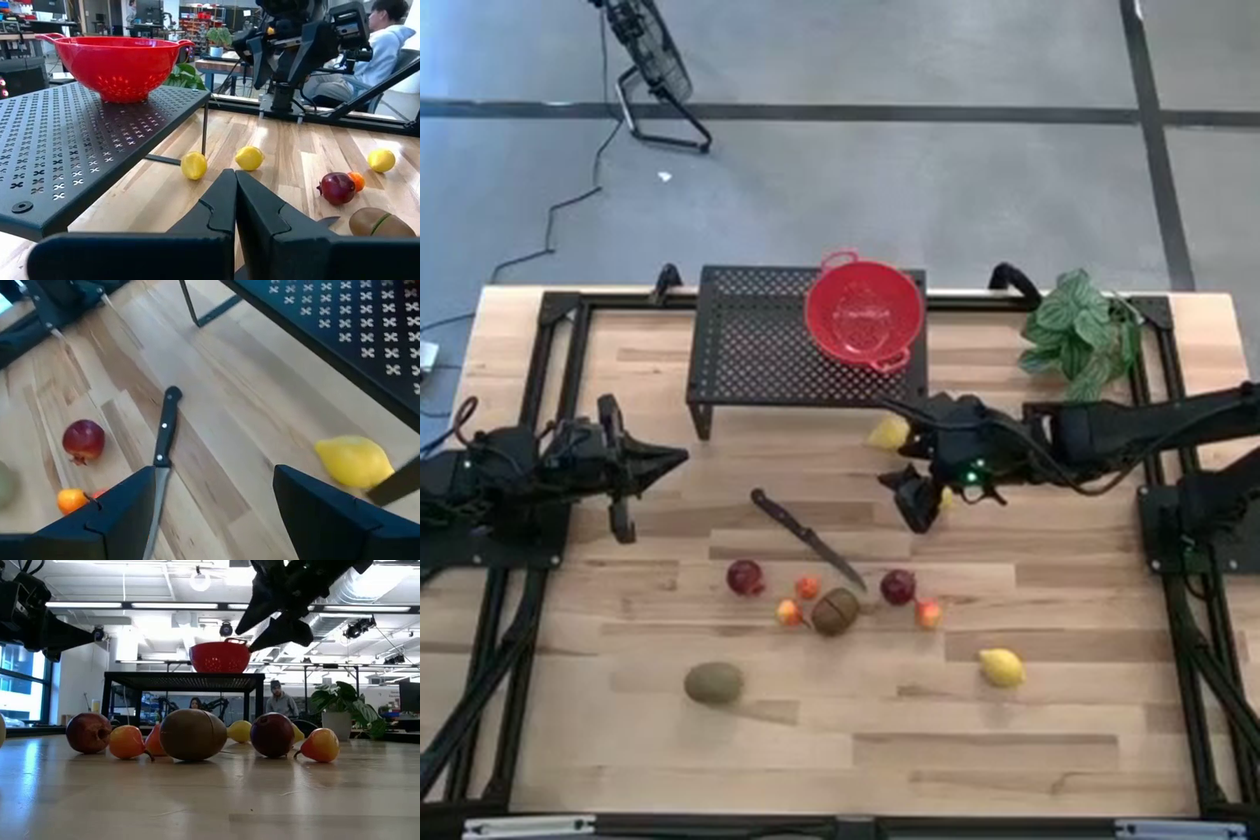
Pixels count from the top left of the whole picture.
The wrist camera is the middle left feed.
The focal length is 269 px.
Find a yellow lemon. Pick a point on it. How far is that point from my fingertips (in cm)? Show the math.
Where the fingertips would meet: at (221, 475), depth ≈ 10.9 cm
Yellow lemon: at (353, 461), depth ≈ 22.4 cm
Forward = object depth - fingertip depth = 22.4 - 10.9 = 11.5 cm
Right of the fingertips ≈ 12.2 cm
Down from the fingertips ≈ 0.8 cm
Distance = √(forward² + right² + down²) = √(11.5² + 12.2² + 0.8²) = 16.8 cm
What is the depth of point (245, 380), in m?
0.33
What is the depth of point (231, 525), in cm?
25.9
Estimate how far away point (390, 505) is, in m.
0.23
